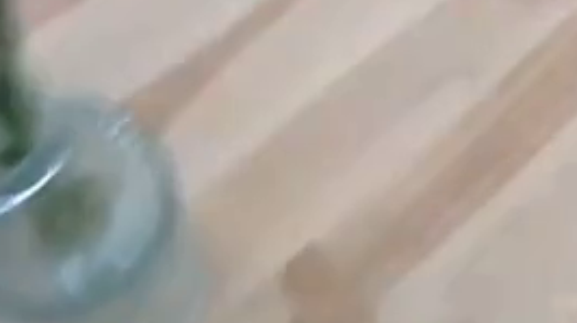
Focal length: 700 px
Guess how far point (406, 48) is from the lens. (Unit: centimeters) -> 29.9 cm
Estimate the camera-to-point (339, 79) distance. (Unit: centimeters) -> 29.4 cm
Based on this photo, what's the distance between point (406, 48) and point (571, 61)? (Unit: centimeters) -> 7.3 cm
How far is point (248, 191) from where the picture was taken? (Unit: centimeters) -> 27.9 cm
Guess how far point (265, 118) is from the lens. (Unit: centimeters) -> 28.9 cm
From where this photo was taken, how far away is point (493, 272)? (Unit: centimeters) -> 26.7 cm
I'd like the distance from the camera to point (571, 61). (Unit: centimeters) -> 29.7 cm
